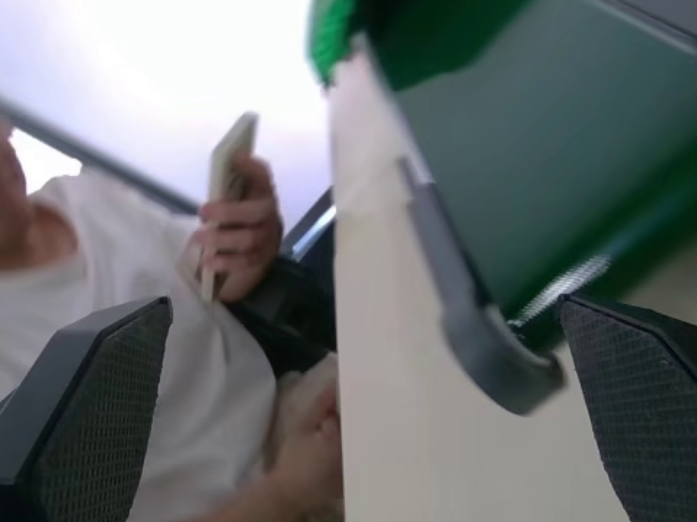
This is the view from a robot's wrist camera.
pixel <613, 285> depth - 0.135 m
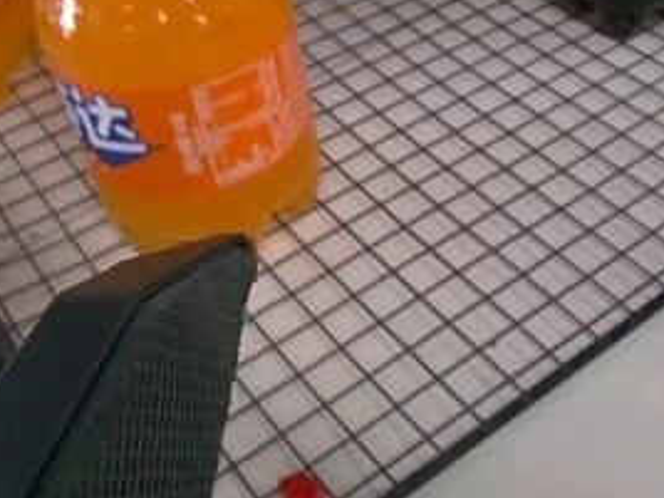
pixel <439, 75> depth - 0.325 m
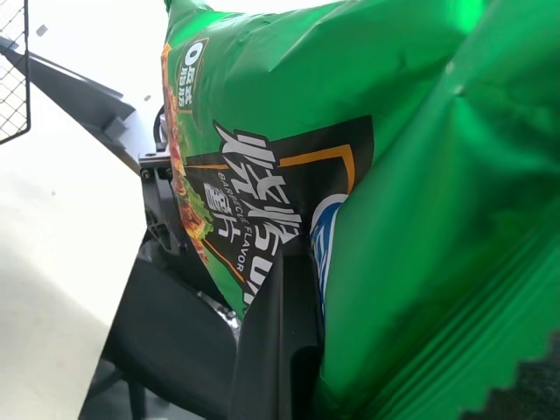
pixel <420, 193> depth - 0.056 m
